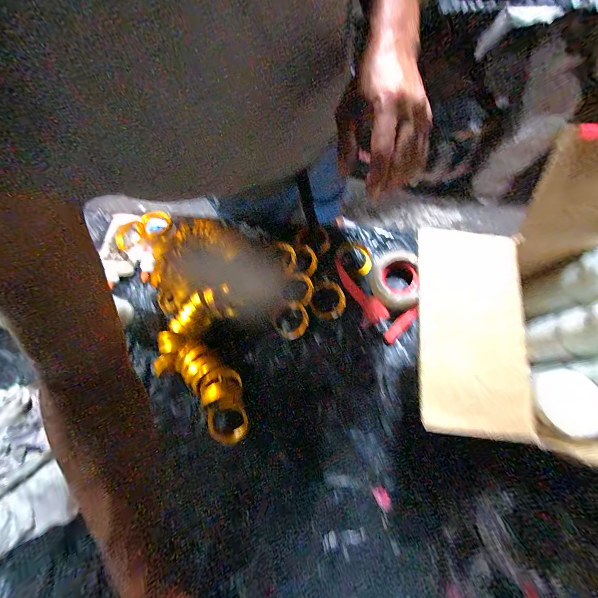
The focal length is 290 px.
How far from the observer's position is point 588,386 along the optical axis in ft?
1.067

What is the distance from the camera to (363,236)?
62.6 centimetres

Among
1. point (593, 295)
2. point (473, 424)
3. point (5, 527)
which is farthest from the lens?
point (5, 527)

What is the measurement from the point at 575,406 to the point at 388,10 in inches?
18.58

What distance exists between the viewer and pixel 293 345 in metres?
0.566

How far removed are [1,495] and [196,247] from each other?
523 mm

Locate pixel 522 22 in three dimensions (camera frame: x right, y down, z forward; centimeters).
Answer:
(61.1, -75.8, 77.1)

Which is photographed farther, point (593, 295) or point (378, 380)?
point (378, 380)

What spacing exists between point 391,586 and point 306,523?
157 millimetres

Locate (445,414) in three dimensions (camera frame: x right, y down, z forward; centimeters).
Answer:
(16.0, 12.5, 32.0)

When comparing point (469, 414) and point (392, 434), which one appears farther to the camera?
point (392, 434)

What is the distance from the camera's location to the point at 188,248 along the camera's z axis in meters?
0.576

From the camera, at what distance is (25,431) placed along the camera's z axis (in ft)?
1.704

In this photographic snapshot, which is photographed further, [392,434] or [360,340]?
[360,340]

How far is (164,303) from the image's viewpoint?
1.962 ft

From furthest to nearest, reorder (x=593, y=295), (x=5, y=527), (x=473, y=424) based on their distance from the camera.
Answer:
(x=5, y=527) → (x=593, y=295) → (x=473, y=424)

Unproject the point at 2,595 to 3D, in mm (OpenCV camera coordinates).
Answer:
(-495, 491, 499)

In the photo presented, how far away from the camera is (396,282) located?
585mm

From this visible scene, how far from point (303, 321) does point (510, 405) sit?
34.8 centimetres

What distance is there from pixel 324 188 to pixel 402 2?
0.305 m

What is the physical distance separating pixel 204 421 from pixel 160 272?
309 mm

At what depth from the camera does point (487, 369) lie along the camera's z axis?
33.6 cm

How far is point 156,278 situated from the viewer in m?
0.610
